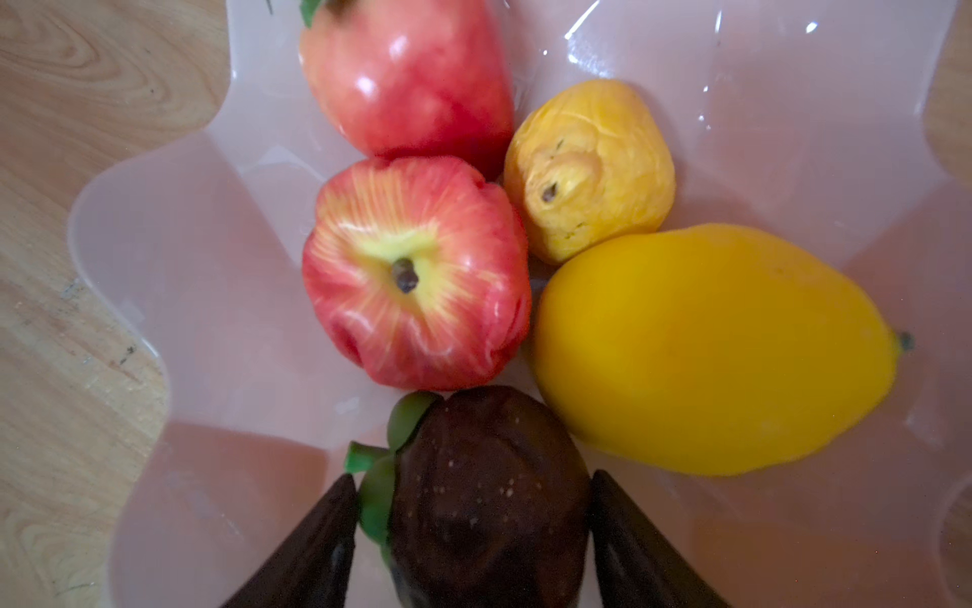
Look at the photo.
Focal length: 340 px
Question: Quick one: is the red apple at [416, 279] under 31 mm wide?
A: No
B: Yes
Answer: A: No

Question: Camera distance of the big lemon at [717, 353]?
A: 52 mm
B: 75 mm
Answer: B: 75 mm

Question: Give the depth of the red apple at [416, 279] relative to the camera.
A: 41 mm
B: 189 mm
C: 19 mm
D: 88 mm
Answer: D: 88 mm

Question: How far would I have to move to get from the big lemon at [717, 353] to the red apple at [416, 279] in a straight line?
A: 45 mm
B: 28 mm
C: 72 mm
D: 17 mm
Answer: C: 72 mm

